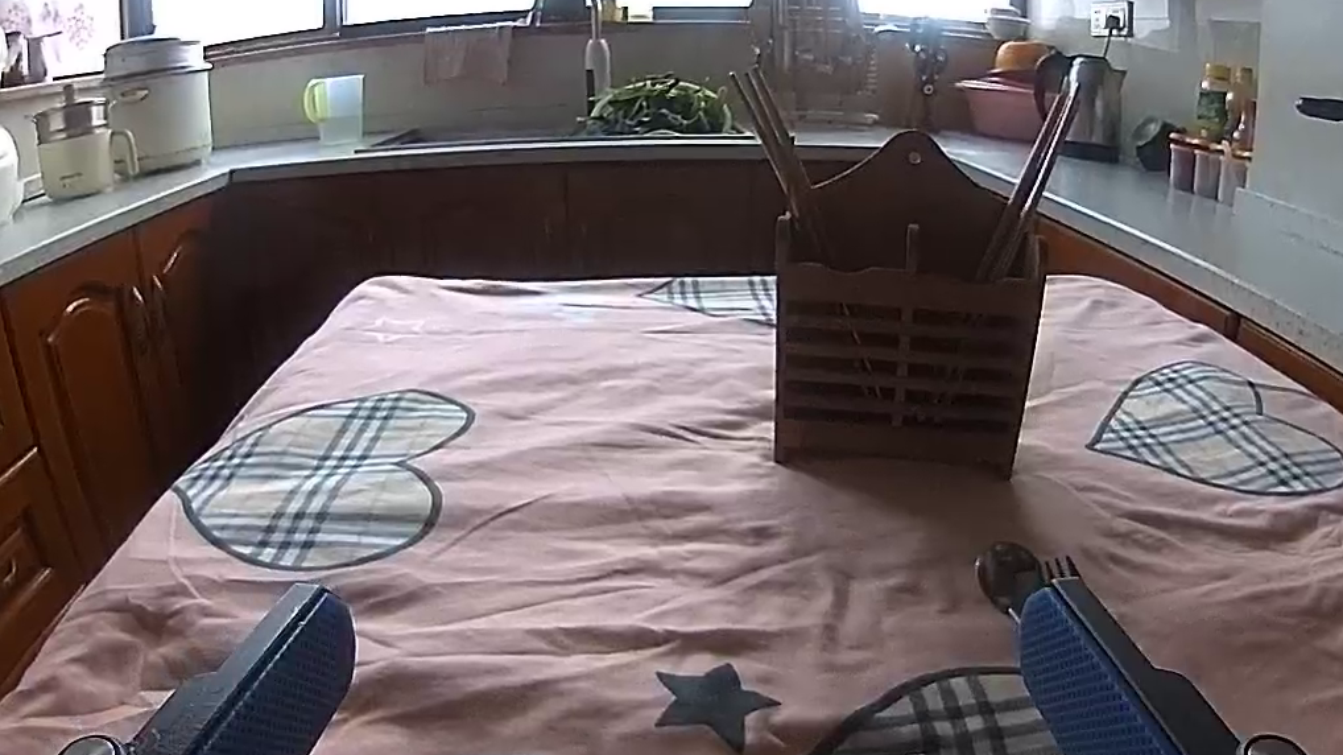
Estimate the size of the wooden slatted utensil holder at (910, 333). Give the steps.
Real size ≈ 18.9 cm
Edge pixels: (898, 457), (919, 133)
Apparent size = sqrt((919 - 898)^2 + (457 - 133)^2) = 325 px
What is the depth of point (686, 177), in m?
1.52
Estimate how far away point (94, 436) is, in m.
1.03
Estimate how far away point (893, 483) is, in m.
0.43
